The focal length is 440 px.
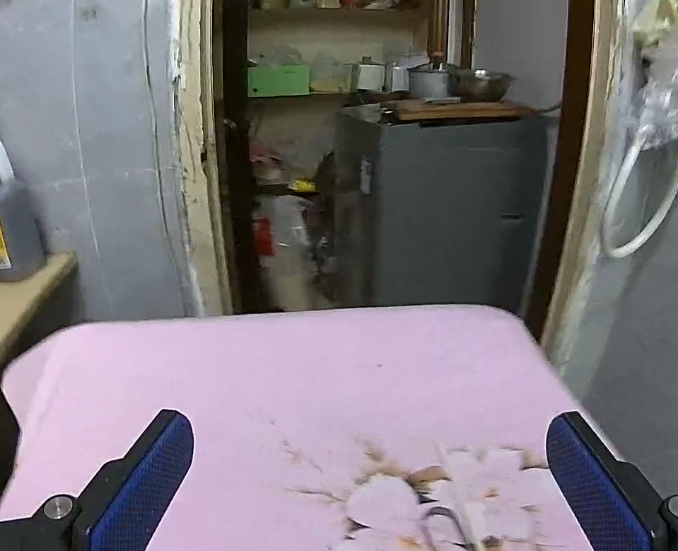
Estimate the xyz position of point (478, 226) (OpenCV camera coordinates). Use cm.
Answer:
(37.8, -13.5, 114.1)

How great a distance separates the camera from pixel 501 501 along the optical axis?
10.33 inches

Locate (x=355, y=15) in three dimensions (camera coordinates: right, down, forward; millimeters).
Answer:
(54, -1168, 1704)

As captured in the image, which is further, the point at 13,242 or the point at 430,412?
the point at 13,242

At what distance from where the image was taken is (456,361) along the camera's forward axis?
1.288 feet

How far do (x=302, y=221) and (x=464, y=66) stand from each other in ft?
3.054

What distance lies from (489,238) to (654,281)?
519 millimetres

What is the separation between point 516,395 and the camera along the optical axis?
1.159 ft

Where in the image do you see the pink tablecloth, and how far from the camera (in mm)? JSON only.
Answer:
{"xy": [264, 387], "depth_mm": 362}

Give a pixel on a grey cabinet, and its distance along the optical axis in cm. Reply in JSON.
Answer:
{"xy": [441, 204], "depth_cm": 108.8}

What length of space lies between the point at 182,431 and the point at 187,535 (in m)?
0.201

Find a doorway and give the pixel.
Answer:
(399, 83)

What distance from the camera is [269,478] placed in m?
0.290

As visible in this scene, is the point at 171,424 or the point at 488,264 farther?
the point at 488,264

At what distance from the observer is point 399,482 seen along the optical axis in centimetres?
28.6

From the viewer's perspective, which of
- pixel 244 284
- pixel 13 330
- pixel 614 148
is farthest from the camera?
pixel 244 284

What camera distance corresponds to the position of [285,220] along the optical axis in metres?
1.630

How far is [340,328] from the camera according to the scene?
422 mm

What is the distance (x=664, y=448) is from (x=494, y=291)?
27.74 inches

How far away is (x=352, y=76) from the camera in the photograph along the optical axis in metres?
1.731
